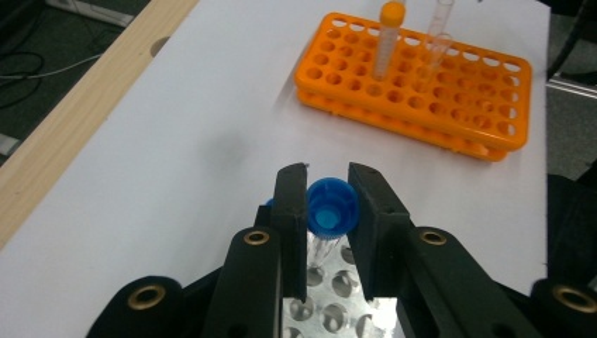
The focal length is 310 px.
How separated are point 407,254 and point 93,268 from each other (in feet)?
1.058

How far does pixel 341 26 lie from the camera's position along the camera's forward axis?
40.4 cm

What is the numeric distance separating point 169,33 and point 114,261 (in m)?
0.344

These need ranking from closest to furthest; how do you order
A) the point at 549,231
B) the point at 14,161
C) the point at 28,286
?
1. the point at 28,286
2. the point at 14,161
3. the point at 549,231

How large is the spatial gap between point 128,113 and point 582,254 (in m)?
0.598

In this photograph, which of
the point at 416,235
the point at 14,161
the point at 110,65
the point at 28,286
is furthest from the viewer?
the point at 110,65

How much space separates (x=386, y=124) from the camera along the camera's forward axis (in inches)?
13.29

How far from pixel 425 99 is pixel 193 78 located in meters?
0.285

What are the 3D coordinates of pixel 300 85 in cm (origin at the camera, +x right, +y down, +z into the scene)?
(0.2, -9.2, 33.5)

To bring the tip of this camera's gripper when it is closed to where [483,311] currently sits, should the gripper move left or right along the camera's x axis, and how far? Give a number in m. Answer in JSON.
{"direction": "right", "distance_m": 0.021}

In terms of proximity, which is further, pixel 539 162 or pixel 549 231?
pixel 549 231

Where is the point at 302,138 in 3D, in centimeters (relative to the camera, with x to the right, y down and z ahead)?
(0.4, -3.5, 35.3)

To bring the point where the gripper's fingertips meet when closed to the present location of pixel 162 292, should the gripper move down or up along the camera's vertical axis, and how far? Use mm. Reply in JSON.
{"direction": "down", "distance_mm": 16}

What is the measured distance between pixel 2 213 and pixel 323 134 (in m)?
0.373

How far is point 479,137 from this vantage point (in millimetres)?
300

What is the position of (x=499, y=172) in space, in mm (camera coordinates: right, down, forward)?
(219, 4, 331)

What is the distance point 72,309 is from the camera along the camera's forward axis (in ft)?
0.906

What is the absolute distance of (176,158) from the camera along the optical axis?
34.5 cm

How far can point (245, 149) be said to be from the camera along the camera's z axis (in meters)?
0.348

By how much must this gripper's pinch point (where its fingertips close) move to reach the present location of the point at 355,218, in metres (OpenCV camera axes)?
(0.007, 0.007, -0.023)

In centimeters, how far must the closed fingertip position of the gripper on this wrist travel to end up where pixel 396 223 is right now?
4.0

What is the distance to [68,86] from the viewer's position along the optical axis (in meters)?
1.272

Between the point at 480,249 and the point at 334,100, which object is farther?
the point at 334,100

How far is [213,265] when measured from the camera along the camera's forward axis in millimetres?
292

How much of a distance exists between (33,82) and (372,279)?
5.606 ft

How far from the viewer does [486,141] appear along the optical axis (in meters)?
0.300
